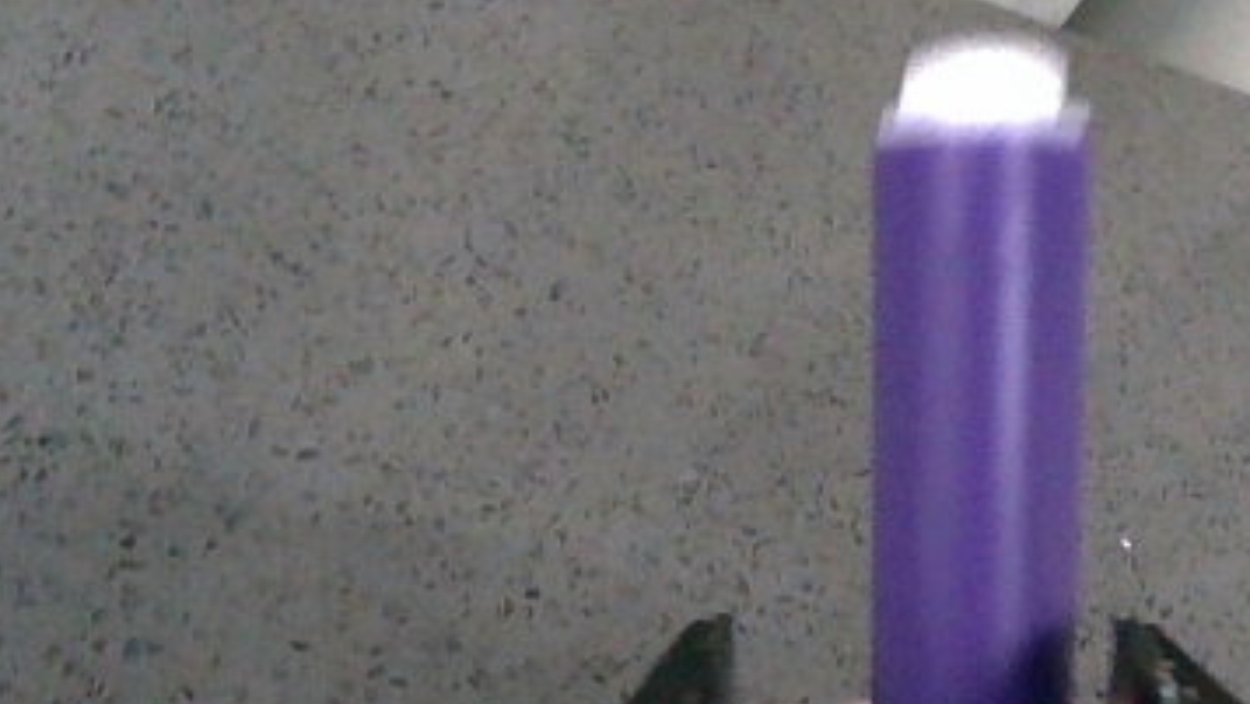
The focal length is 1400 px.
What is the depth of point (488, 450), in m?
0.248
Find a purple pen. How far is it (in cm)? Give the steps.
Pixel: (985, 148)
Endpoints: (875, 619), (1071, 621)
Apparent span = sqrt((1071 - 875)**2 + (621 - 619)**2) = 196 px
True span ~ 1.3 cm
Distance from the camera = focal length * true span / apparent span = 1400 * 1.3 / 196 = 9.3 cm
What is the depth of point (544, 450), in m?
0.254
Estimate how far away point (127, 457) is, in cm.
21.6
